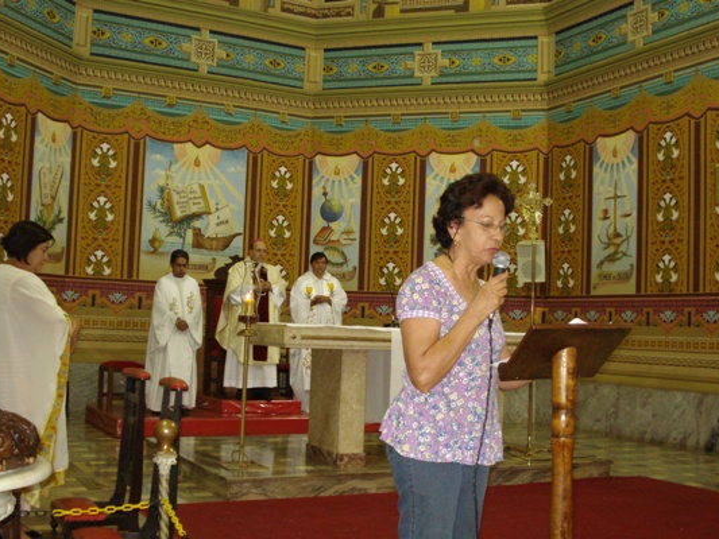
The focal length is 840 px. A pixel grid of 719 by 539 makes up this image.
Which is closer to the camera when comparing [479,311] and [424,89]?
[479,311]

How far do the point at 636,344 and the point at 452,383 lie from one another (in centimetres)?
802

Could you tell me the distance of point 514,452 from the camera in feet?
24.8

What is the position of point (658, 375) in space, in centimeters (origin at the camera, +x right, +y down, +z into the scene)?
(341, 120, 945)

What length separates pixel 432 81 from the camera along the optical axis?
39.0ft

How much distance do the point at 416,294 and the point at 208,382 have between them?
27.5 ft

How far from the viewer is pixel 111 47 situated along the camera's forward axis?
36.9 feet

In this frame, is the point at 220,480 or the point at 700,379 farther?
the point at 700,379

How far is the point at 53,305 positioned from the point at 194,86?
7.41 metres

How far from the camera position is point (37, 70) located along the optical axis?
10329 millimetres

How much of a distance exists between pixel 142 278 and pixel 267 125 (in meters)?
2.84

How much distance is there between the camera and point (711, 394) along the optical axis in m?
8.77

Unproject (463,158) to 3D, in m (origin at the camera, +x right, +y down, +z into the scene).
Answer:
(1.46, -1.56, 11.68)

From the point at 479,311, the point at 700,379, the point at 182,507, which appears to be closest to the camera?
the point at 479,311

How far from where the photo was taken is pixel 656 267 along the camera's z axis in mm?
9633

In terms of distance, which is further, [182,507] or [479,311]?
[182,507]

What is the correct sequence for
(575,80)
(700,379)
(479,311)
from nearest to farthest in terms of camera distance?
(479,311)
(700,379)
(575,80)

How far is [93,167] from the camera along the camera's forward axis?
11.1 metres

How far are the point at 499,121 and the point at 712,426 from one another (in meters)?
5.00

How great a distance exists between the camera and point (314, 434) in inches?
270

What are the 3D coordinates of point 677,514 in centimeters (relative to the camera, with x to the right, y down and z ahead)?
(217, 167, 567)

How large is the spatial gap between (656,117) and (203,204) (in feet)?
19.7

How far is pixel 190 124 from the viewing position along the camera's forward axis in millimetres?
11674
